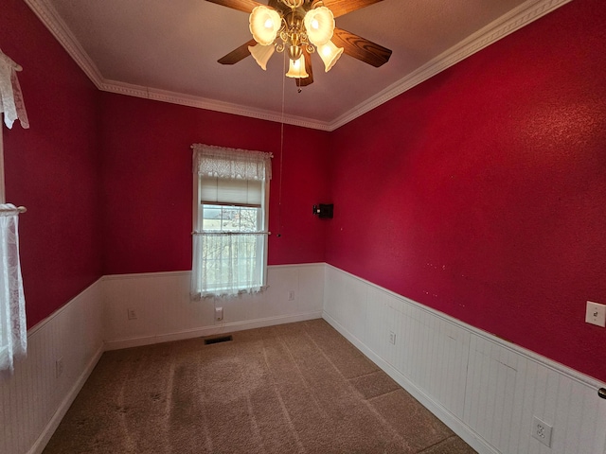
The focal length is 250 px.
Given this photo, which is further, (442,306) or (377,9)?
(442,306)

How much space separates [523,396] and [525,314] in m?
0.46

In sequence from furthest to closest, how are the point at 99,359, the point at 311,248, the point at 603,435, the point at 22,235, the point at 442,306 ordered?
the point at 311,248 > the point at 99,359 > the point at 442,306 > the point at 22,235 > the point at 603,435

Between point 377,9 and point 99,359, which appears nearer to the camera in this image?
point 377,9

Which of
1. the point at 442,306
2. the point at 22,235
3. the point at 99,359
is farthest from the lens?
the point at 99,359

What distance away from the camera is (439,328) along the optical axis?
192cm

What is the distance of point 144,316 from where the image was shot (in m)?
2.74

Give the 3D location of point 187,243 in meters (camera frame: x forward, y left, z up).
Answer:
(2.87, 1.30, -0.19)

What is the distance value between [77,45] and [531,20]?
2.96m

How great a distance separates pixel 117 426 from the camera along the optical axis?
1725mm

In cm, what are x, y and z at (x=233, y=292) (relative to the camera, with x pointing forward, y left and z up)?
(304, 83, -79)

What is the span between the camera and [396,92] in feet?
7.61

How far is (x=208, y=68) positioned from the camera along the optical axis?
84.4 inches

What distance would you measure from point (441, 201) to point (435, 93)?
33.5 inches

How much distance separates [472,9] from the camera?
146 centimetres

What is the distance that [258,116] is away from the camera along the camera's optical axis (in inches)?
120

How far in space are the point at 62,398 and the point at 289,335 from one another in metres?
1.98

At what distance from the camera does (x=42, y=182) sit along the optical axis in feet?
5.14

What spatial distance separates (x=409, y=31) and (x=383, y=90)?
2.54 ft

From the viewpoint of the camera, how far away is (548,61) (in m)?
1.34

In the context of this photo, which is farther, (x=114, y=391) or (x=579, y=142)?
(x=114, y=391)

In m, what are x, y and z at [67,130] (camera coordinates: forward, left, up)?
(1.86, 1.72, 0.71)

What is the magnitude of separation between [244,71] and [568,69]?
2.10 metres
